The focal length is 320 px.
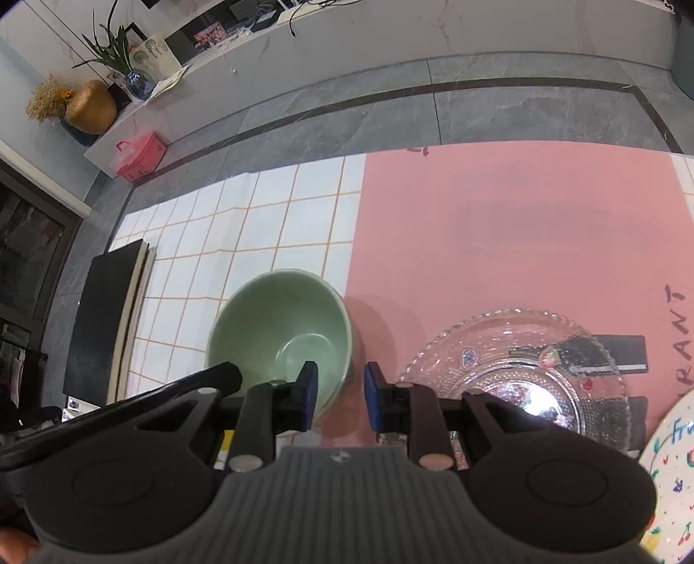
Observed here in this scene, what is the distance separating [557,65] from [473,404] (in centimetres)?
124.7

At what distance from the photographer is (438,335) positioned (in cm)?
19.0

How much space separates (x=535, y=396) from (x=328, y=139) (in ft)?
3.12

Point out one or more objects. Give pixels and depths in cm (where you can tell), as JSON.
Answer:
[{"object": "white painted plate", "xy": [668, 477]}, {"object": "clear glass plate", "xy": [520, 369]}, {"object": "pink mat", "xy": [520, 226], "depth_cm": 19.7}]

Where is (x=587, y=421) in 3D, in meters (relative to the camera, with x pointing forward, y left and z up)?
(0.136, -0.141, -0.074)

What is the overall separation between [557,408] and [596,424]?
1.16 inches

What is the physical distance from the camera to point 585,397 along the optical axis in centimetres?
14.2

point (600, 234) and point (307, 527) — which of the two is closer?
point (307, 527)

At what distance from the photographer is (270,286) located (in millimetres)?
182

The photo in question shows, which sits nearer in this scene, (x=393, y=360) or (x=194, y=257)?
(x=393, y=360)

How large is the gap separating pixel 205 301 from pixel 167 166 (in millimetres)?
1429

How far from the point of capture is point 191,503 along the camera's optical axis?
0.04m

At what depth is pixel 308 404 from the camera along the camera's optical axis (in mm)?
95

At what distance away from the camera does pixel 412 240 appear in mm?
225

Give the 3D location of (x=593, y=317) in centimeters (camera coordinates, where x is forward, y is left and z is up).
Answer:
(15.7, -15.5, -1.5)

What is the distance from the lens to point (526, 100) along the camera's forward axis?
709mm

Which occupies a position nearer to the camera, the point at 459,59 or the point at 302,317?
the point at 302,317

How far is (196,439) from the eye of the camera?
6.4 centimetres
